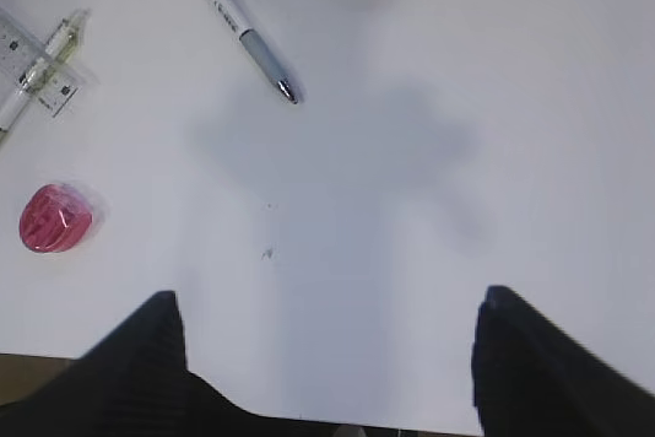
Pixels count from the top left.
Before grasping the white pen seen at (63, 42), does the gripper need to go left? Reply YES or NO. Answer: YES.
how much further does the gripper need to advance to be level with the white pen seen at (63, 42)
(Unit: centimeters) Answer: 30.9 centimeters.
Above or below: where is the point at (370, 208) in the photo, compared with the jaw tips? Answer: Above.
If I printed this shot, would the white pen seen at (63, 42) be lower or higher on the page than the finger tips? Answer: Higher.
